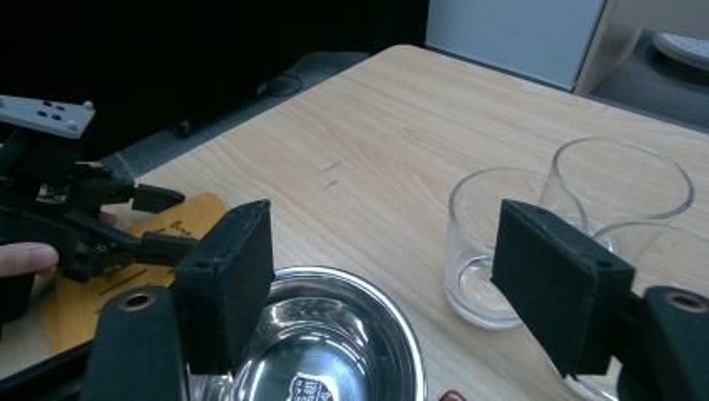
Input: How far is the spot at pixel <479, 55> from where the picture was taken in cm? Answer in a sentence.
Output: In camera coordinates, the spot at pixel <479, 55> has a depth of 155.2 centimeters.
Input: i need the depth for the spot at pixel <676, 114>
Answer in cm. Answer in a sentence.
Output: From the lens, the spot at pixel <676, 114> is about 133.2 centimeters away.
Input: depth of the spot at pixel <703, 179>
Answer in cm. Answer in a sentence.
Output: The camera depth at the spot at pixel <703, 179> is 32.0 centimeters.
Input: depth from camera for the spot at pixel <362, 243>
Answer in cm. Answer in a sentence.
Output: The range from the camera to the spot at pixel <362, 243> is 30.1 centimeters.
Input: I need to know which is nearer the camera, the spot at pixel <403, 47> or the spot at pixel <218, 119>. Answer in a sentence.
Output: Between the spot at pixel <403, 47> and the spot at pixel <218, 119>, the one more in the foreground is the spot at pixel <403, 47>.
